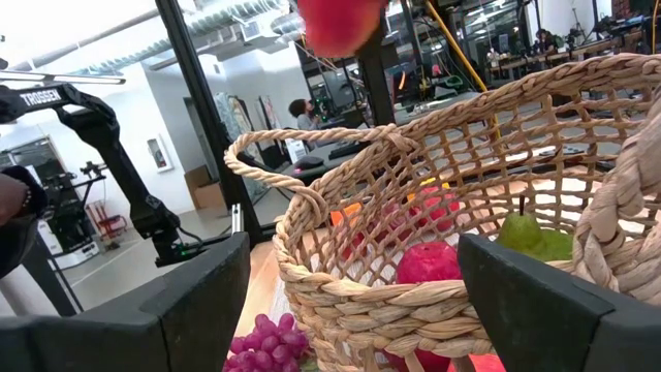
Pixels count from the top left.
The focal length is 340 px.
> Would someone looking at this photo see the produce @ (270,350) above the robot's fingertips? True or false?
False.
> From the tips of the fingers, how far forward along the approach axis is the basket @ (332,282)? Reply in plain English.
0.032 m in the pointing direction.
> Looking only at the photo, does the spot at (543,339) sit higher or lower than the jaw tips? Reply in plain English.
In the photo, the spot at (543,339) appears lower than the jaw tips.
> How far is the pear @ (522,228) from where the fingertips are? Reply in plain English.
It's 0.277 m.
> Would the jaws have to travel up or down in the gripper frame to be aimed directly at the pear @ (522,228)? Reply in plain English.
In the gripper's own frame, the vertical direction toward the pear @ (522,228) is down.
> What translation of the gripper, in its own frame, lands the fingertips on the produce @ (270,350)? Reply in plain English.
Measured from the fingertips in the tool frame, the produce @ (270,350) lies 0.077 m to the left, 0.244 m down and 0.191 m forward.
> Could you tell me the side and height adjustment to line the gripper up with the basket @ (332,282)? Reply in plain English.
Correction is 0.010 m to the left and 0.038 m down.
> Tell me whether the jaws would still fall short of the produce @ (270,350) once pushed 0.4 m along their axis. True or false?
false
